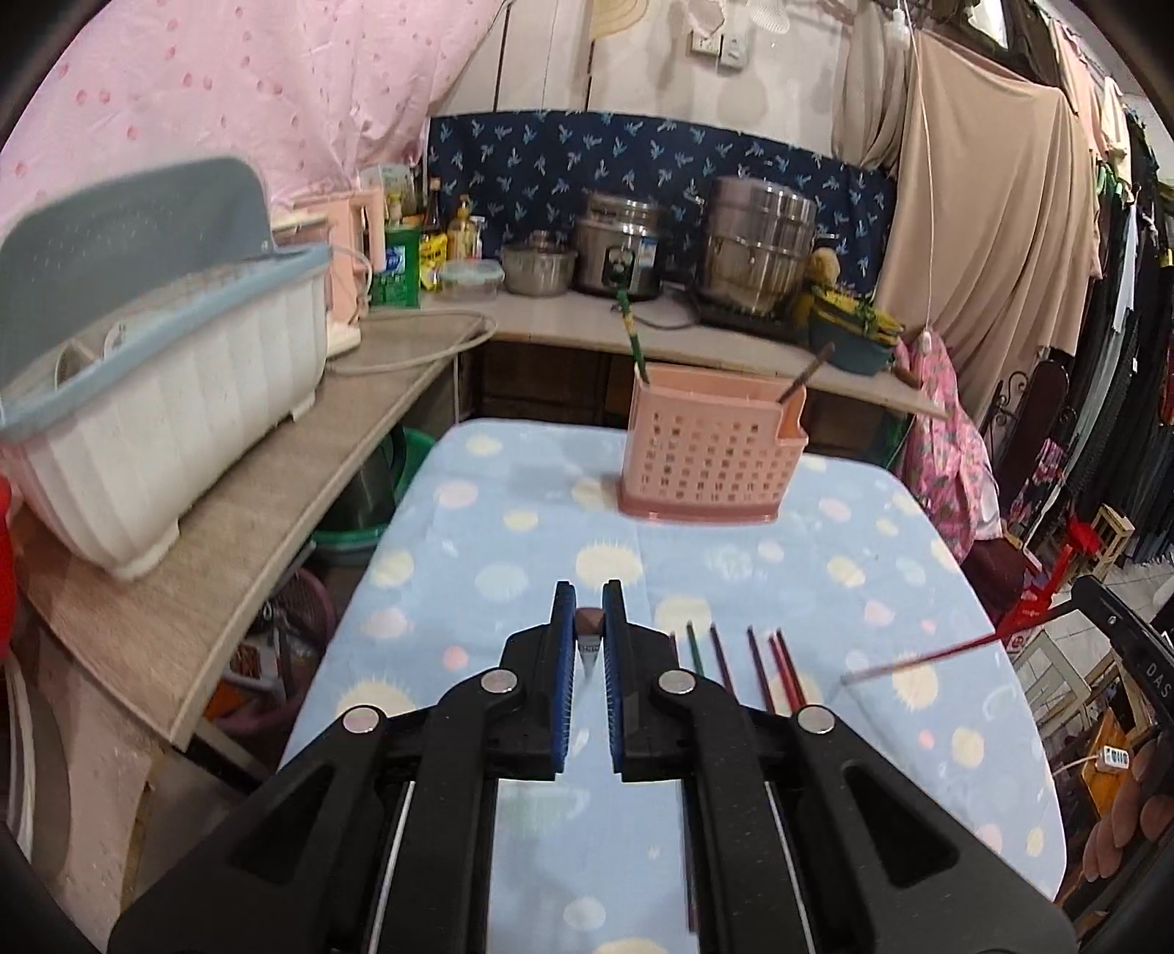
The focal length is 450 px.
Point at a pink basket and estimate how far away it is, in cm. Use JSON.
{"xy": [715, 448], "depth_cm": 42.0}
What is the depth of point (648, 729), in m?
0.067
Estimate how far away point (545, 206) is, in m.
1.175
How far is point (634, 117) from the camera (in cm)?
97.3
